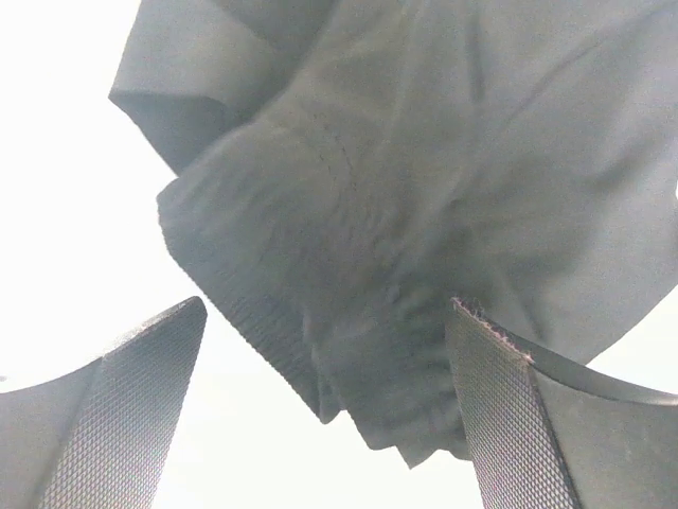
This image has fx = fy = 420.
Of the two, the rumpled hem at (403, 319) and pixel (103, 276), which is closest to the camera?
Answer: The rumpled hem at (403, 319) is nearer.
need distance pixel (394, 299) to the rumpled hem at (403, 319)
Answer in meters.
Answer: I get 0.008 m.
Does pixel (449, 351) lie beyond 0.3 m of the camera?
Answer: No
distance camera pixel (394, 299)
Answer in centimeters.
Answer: It's roughly 15.2 cm from the lens.
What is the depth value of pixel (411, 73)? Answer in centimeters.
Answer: I'd say 13.4 cm.
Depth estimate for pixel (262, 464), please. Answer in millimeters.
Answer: It's about 243 mm away.
